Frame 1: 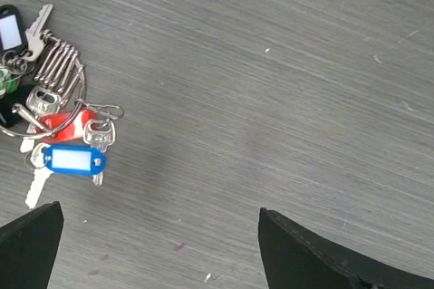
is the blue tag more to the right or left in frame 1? left
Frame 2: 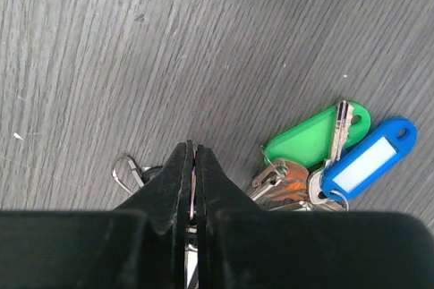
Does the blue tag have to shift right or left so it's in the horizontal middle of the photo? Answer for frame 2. left
